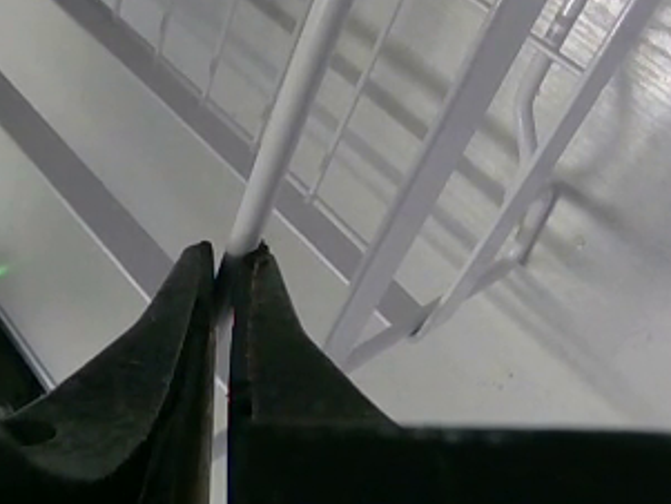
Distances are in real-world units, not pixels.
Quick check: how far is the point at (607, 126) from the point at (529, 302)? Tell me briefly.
My estimate is 6.4 centimeters.
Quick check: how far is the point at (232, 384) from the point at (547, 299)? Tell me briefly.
My estimate is 20.2 centimeters.
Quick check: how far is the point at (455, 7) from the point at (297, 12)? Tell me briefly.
My estimate is 6.7 centimeters.
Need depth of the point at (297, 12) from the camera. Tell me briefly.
30.5 centimeters or so.
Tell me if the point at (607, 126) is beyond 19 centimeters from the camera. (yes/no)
Yes.
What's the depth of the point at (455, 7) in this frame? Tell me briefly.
It's roughly 26.3 centimeters from the lens.
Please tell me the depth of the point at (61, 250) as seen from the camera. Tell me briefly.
Around 48.4 centimeters.
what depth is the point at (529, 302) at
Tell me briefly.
28.2 centimeters.
